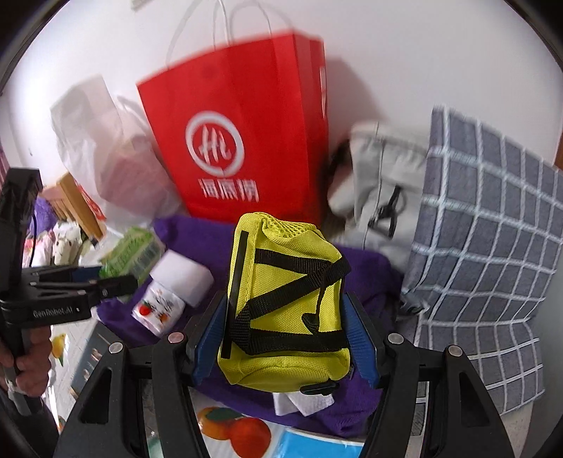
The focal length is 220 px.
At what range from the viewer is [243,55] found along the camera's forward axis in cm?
14.8

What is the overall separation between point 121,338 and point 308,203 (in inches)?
10.90

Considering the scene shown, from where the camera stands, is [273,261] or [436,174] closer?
[273,261]

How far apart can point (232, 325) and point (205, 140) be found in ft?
0.723

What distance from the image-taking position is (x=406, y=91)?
8.45 inches

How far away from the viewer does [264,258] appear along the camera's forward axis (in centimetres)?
11.6

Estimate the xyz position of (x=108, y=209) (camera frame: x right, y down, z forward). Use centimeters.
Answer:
(-30.0, -5.0, 27.1)

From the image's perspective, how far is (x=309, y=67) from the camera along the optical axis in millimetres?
170

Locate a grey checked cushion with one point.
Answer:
[486, 246]

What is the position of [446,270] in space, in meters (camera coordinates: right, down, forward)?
(0.149, 0.028, 0.160)

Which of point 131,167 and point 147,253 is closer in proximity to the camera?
point 147,253

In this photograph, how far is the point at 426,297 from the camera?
0.177 meters

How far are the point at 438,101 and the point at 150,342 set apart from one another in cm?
49.2

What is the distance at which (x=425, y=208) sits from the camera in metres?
0.155

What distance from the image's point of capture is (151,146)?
352 millimetres

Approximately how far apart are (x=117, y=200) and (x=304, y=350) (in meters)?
0.353

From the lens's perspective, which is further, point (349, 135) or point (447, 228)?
point (349, 135)

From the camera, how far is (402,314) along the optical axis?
0.190 m

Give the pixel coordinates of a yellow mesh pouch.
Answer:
(285, 299)
